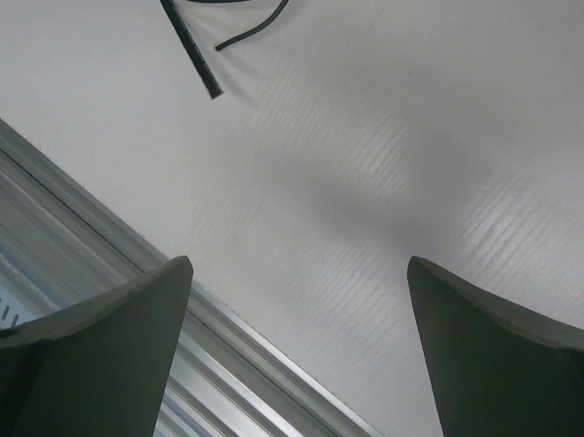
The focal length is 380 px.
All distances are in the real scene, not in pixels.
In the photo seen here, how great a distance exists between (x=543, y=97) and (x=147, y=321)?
21.1 centimetres

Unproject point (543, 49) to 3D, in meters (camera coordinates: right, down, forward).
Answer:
(0.127, -0.086, 0.190)

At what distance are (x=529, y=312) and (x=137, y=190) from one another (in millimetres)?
260

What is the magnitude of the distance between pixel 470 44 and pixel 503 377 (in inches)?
7.17

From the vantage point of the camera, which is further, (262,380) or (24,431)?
(262,380)

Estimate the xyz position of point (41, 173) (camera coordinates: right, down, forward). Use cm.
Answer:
(-20.2, -3.6, 31.0)

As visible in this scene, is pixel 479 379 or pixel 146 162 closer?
pixel 479 379

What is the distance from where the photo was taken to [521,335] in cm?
7.4

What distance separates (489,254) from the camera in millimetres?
210

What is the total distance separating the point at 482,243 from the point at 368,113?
0.098 meters

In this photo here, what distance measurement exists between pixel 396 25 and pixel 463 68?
4.4cm

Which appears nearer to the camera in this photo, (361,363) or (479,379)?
(479,379)

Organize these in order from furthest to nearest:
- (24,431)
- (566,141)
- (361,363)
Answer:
1. (361,363)
2. (566,141)
3. (24,431)

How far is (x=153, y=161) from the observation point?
0.272m

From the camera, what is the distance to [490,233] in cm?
20.9

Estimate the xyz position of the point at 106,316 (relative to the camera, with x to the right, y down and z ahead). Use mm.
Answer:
(-43, 23, 88)

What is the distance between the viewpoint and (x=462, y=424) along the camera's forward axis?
9.8cm

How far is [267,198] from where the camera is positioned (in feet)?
0.815

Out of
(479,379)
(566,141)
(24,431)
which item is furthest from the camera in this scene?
(566,141)

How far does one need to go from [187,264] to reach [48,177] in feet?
0.744

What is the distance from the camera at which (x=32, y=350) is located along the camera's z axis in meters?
0.064

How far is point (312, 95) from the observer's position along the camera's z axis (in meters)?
0.230

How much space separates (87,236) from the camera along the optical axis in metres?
0.303
